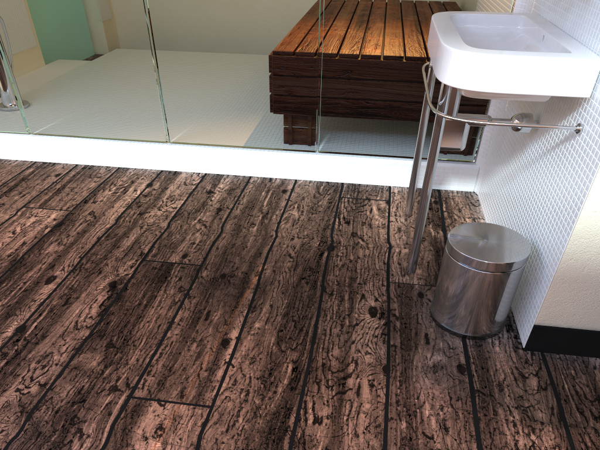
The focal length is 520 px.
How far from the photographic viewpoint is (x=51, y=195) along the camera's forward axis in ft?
7.28

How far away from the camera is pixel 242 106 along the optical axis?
2236mm

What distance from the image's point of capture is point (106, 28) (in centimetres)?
213

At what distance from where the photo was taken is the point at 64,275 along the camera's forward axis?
1737mm

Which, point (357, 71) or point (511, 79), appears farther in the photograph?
point (357, 71)

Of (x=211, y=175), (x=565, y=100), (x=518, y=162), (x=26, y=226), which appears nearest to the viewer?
(x=565, y=100)

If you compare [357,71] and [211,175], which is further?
[211,175]

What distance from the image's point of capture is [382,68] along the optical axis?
6.76 feet

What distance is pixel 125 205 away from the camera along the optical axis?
2.15 metres

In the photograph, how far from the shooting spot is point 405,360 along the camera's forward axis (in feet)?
4.68

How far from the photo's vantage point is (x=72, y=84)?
2.29 m

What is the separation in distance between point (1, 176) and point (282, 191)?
1.30 meters

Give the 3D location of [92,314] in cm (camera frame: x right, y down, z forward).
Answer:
(-63, 21, 157)

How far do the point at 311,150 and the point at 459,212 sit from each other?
2.27 ft

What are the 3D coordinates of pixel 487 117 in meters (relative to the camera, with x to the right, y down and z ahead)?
(0.56, -0.38, 1.55)

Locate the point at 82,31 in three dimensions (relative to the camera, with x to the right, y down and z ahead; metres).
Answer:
(-0.90, -0.89, 2.15)

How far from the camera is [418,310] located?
5.25ft

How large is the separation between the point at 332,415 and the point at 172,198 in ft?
4.19

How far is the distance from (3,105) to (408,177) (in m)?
1.89

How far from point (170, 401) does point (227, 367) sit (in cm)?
17

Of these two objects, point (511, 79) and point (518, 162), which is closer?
point (511, 79)

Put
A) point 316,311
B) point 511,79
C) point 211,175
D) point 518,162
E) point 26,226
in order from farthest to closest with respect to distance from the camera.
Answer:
1. point 211,175
2. point 26,226
3. point 518,162
4. point 316,311
5. point 511,79

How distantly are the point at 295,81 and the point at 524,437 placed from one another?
5.10 ft
